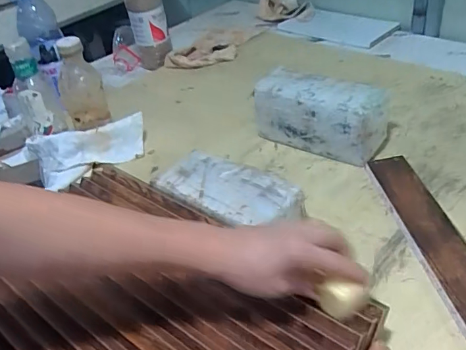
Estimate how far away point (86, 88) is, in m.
0.762
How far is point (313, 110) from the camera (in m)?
0.726
